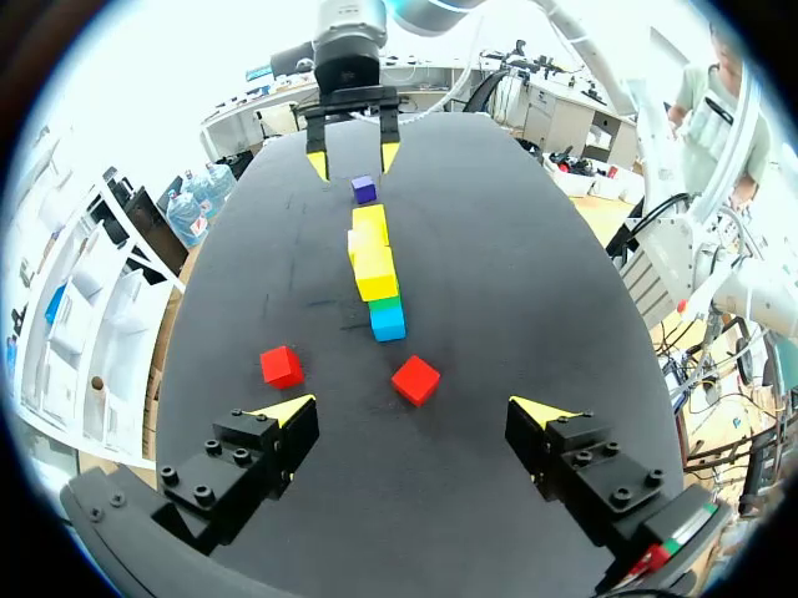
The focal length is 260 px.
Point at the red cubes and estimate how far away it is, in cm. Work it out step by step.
Location: (417, 378)
Edge pixels: (403, 396), (429, 363)
Apparent size = √((429 − 403)² + (396 − 363)²) = 42 px
True size ≈ 3.6 cm
Depth = focal length × true size / apparent size = 260 × 3.6 / 42 = 22.3 cm
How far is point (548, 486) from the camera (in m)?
0.061
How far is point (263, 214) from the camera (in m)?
0.392
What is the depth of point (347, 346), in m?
0.262
